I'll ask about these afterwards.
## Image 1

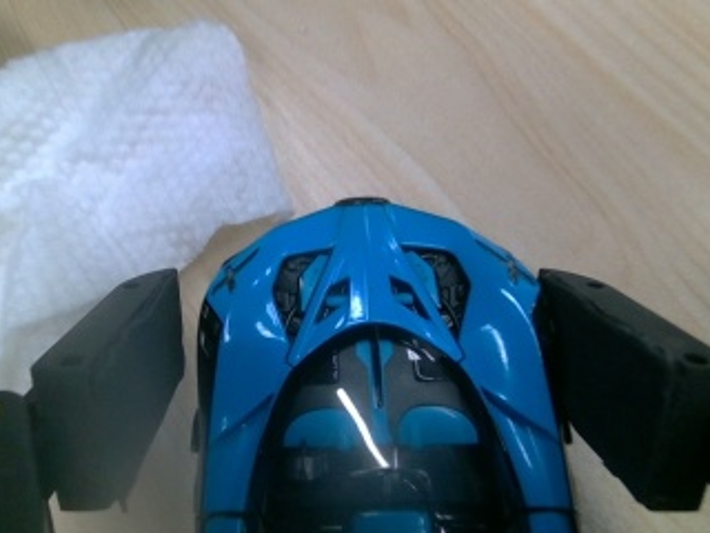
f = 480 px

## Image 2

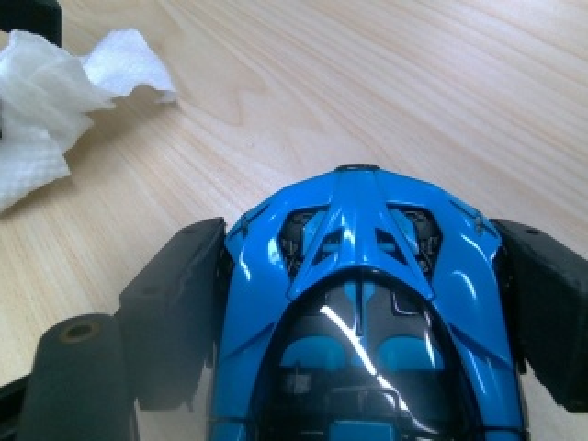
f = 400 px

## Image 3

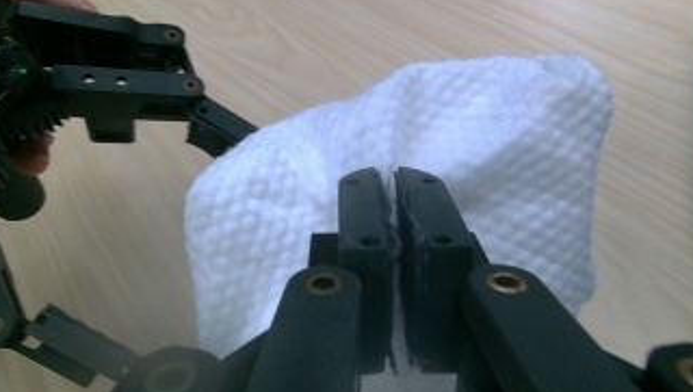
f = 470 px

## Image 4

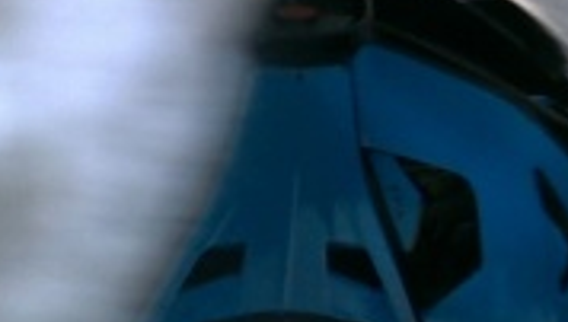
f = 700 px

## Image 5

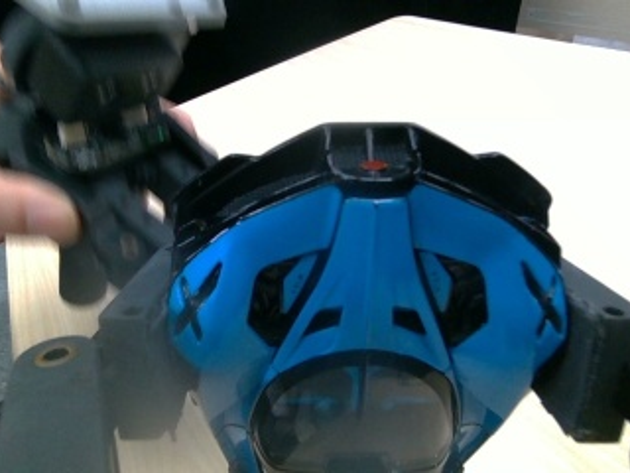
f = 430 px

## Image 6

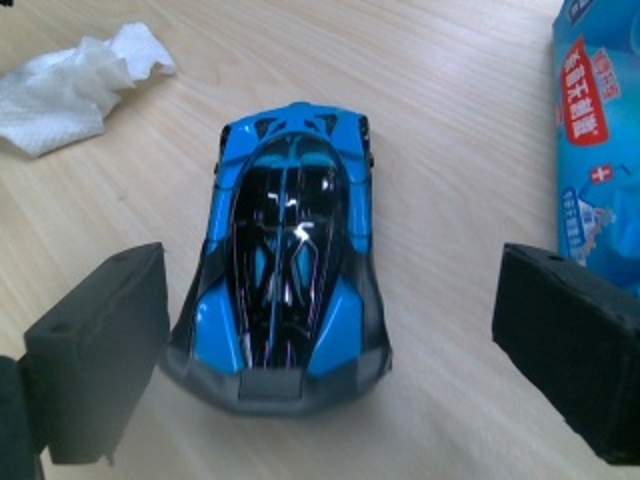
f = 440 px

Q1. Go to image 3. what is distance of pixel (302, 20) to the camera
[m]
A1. 0.350

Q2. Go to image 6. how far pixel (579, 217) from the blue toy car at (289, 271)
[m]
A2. 0.104

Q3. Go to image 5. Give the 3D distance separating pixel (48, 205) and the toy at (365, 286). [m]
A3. 0.118

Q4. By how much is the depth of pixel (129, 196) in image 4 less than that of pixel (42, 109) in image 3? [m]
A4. 0.091

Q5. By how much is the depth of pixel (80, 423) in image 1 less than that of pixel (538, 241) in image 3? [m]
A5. 0.040

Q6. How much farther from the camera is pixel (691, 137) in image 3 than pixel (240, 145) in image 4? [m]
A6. 0.162

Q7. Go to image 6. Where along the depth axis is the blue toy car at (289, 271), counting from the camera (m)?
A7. 0.139

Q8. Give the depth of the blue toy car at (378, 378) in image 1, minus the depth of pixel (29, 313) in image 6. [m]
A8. -0.090

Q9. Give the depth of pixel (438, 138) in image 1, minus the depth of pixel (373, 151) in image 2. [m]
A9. -0.028

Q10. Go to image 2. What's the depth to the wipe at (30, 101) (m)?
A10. 0.157

